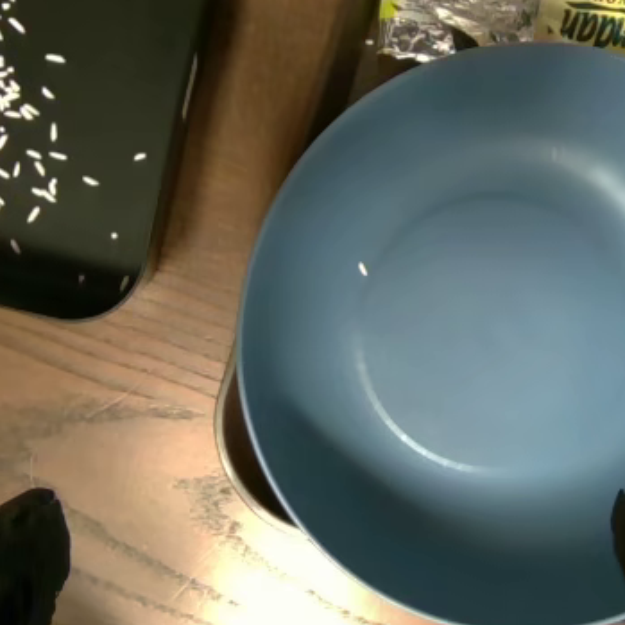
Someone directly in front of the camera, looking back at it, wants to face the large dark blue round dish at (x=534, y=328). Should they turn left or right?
Left
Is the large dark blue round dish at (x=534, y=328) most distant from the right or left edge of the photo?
Left
